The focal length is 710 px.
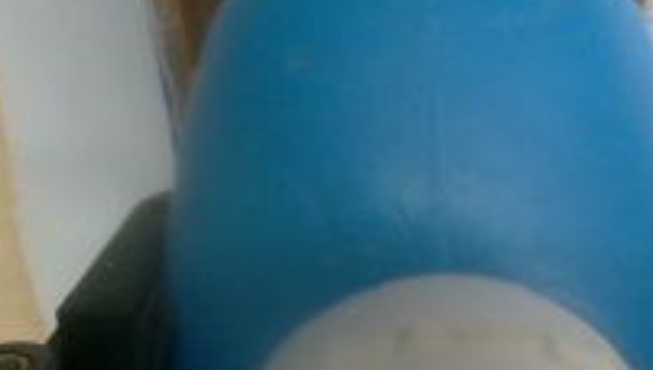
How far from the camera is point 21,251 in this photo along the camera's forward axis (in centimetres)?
34.2

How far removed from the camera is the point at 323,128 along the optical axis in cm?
7.2

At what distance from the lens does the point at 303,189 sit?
71 millimetres

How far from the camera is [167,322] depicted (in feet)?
0.260

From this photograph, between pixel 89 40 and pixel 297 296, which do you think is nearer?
pixel 297 296

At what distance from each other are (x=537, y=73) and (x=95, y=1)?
0.883ft

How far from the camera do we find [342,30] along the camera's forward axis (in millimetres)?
74

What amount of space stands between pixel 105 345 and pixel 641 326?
55 mm

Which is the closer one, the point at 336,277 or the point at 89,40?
the point at 336,277

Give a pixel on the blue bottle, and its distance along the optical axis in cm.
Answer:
[427, 124], 7.0 cm

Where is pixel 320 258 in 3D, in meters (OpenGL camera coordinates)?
(-0.001, -0.007, -0.070)

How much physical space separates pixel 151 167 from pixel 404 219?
267 mm

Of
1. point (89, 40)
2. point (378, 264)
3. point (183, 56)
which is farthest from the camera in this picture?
point (89, 40)

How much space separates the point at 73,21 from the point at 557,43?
274mm

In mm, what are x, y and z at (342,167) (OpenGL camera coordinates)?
(2, 2, -70)

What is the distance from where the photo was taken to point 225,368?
7.4 cm

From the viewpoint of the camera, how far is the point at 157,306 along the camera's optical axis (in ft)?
0.256

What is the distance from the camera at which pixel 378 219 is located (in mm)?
69
